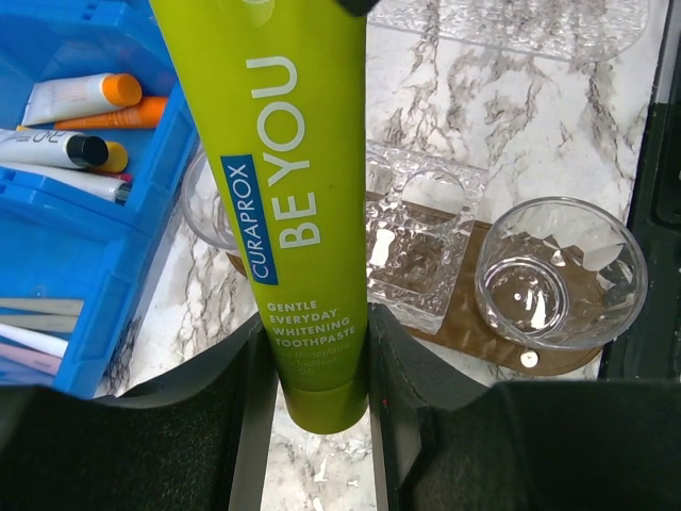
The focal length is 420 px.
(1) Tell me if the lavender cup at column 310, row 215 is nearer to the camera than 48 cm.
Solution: Lavender cup not found
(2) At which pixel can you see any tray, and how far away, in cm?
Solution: column 548, row 359, 29.1 cm
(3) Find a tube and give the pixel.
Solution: column 293, row 192
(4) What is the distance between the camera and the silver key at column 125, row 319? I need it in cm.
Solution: Not visible
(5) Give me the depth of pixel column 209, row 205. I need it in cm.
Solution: Approximately 29.0 cm
